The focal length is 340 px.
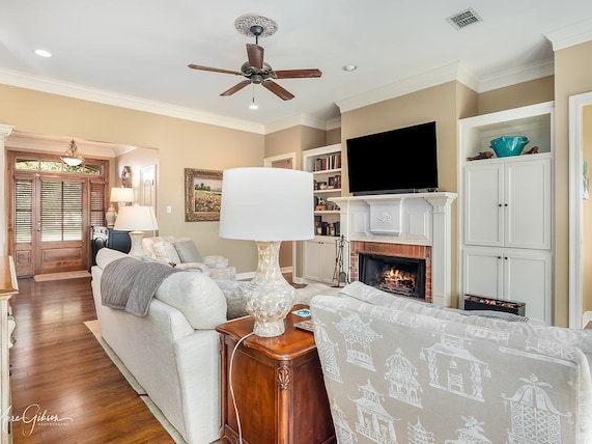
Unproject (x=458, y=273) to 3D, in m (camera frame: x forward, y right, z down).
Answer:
(3.94, 1.91, 0.60)

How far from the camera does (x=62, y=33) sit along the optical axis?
10.6 feet

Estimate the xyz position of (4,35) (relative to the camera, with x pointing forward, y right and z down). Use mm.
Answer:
(3290, -2791, -1783)

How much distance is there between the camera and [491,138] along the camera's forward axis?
4139 millimetres

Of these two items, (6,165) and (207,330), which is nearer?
(207,330)

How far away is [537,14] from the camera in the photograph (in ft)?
9.46

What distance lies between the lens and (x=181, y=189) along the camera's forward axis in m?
5.68

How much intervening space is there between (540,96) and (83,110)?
576cm

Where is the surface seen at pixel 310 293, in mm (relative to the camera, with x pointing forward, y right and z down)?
(2370, 102, 497)

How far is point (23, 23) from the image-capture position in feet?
10.1

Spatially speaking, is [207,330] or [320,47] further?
[320,47]

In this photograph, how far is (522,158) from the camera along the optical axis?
11.5 ft

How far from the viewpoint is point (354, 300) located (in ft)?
3.87

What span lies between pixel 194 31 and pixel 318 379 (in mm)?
3157

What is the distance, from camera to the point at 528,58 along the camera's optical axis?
3.69 meters

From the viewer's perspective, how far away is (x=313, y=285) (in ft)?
8.49

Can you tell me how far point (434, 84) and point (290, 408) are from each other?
13.1ft

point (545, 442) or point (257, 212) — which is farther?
point (257, 212)

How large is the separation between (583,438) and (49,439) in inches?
95.9

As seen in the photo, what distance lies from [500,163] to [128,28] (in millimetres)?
3956

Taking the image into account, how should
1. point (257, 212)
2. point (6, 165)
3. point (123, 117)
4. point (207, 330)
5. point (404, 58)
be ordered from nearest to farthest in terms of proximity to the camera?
point (257, 212) < point (207, 330) < point (404, 58) < point (123, 117) < point (6, 165)

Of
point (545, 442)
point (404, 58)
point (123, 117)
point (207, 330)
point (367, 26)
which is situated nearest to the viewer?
point (545, 442)

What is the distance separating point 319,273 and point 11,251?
592 centimetres
